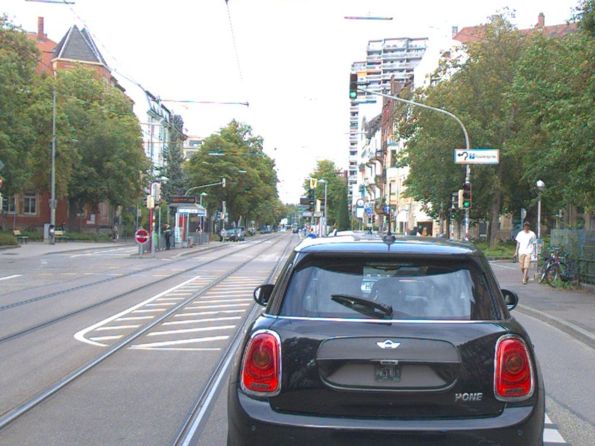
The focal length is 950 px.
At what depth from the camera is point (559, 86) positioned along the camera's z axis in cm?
1902

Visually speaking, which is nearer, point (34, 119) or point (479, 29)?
point (479, 29)

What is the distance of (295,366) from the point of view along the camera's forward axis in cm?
461

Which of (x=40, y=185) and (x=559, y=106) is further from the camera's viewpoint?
(x=40, y=185)

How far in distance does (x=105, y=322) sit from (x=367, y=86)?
18.6 m

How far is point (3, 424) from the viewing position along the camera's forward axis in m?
7.36

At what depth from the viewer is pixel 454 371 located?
4.40m

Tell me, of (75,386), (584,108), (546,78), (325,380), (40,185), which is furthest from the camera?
(40,185)

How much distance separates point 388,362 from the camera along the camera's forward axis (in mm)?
4642

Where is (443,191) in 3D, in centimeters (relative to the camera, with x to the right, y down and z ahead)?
(887, -186, 5759)

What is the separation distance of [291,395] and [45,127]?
229ft

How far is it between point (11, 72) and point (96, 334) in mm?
52953

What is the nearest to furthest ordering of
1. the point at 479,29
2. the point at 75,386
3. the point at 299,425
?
the point at 299,425
the point at 75,386
the point at 479,29

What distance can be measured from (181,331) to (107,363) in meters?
3.41

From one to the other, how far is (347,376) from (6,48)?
242 ft

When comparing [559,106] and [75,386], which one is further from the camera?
[559,106]

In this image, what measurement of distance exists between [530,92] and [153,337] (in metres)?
11.3

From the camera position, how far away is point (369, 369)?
181 inches

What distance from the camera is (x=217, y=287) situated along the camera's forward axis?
25.3m

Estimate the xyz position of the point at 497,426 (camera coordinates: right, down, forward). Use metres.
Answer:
(0.96, 0.93, 4.51)

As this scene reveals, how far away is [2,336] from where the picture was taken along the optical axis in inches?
528

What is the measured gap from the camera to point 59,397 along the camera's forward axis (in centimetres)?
870

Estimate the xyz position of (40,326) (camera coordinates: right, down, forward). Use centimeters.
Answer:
(-391, 151, 1502)
